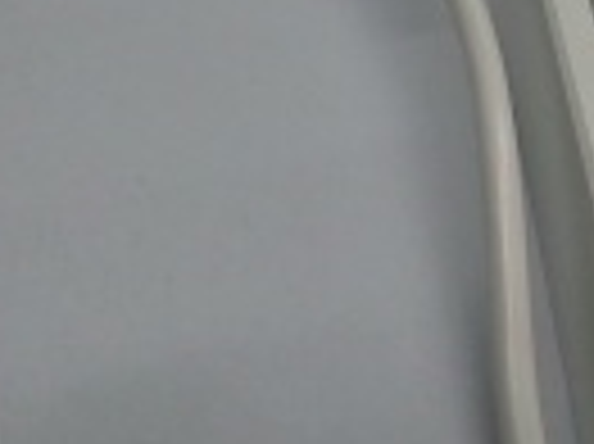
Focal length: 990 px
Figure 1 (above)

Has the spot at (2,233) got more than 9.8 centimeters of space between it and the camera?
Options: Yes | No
Yes
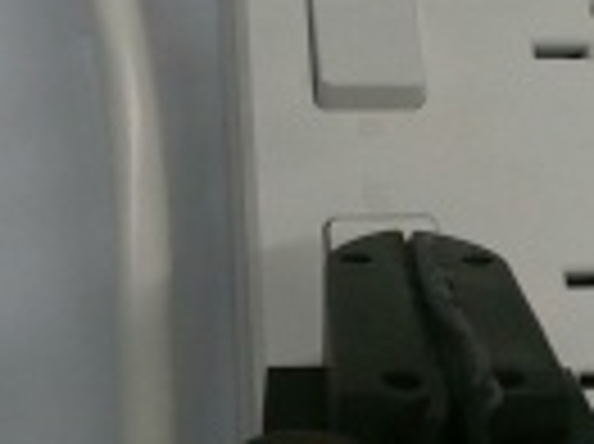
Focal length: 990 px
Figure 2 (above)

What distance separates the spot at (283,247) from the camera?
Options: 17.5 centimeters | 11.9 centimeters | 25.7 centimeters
11.9 centimeters
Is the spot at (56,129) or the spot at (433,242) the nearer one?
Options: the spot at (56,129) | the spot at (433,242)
the spot at (433,242)
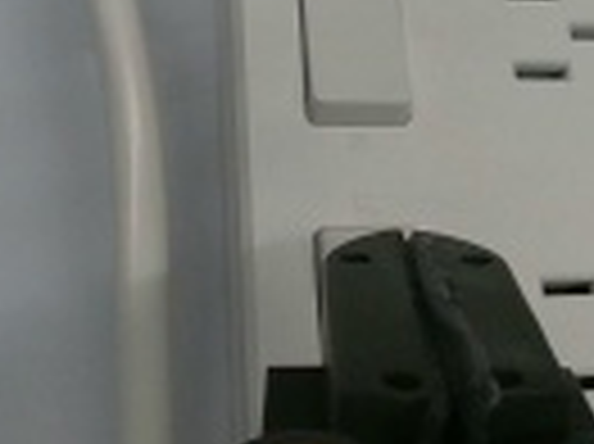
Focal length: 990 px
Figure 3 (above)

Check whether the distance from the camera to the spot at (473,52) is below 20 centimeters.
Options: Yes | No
Yes
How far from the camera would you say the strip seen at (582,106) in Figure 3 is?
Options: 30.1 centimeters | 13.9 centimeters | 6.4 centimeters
13.9 centimeters
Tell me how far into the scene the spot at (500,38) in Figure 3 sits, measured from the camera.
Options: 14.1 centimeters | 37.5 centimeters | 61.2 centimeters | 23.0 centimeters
14.1 centimeters
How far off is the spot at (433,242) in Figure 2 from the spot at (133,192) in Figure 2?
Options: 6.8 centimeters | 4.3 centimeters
4.3 centimeters
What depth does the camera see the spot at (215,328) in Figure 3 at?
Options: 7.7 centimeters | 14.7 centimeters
14.7 centimeters
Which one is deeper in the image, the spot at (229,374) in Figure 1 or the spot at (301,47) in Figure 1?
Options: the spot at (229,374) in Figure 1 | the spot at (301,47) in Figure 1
the spot at (301,47) in Figure 1
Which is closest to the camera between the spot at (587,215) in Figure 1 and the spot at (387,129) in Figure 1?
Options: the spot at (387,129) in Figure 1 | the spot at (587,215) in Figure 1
the spot at (587,215) in Figure 1
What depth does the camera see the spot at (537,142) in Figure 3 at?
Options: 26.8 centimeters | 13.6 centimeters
13.6 centimeters
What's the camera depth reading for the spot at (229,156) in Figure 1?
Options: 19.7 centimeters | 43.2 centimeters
19.7 centimeters
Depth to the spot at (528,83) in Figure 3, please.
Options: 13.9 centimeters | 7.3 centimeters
13.9 centimeters
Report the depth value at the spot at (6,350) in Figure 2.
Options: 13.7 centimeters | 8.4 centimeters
13.7 centimeters
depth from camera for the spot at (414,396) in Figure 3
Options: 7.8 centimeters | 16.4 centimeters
7.8 centimeters
